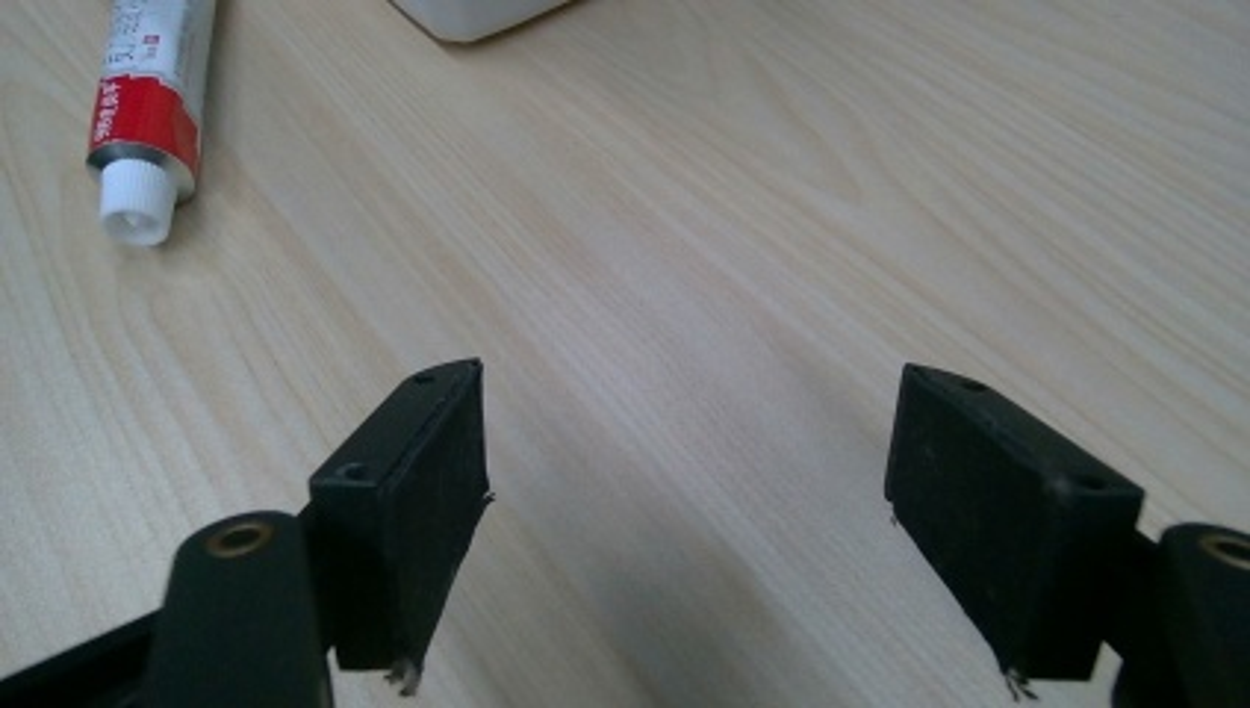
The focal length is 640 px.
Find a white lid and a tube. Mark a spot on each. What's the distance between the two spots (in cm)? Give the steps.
White lid: at (137, 184), depth ≈ 15.4 cm
Tube: at (154, 72), depth ≈ 16.9 cm
Gap across the image ≈ 3.4 cm
Depth gap = 16.9 − 15.4 = 1.5 cm
Total distance = √(gap across the image² + depth gap²) = √(3.4² + 1.5²) = 3.7 cm
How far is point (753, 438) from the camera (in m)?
0.15
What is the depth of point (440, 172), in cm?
18.4
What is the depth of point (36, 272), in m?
0.16
